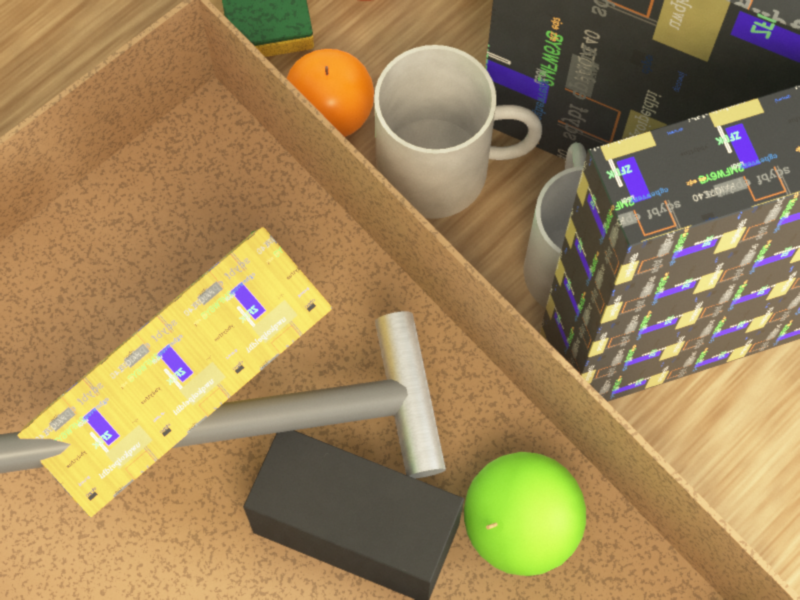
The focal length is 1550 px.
Operator: Measure the straight-line distance from the hammer near (x=309, y=410) to the mug near (x=441, y=117). In inches, please.
Robot: 11.7
Operator: Pixel (x=546, y=379) is how far from the box near (x=353, y=514)? In inches, please.
Robot: 6.5
Operator: What depth would a depth sensor at the camera report for the hammer near (x=309, y=410)? In inches, please.
Robot: 40.0
Operator: Given 30 inches, is the box near (x=353, y=514) nearer the camera than that?
Robot: No
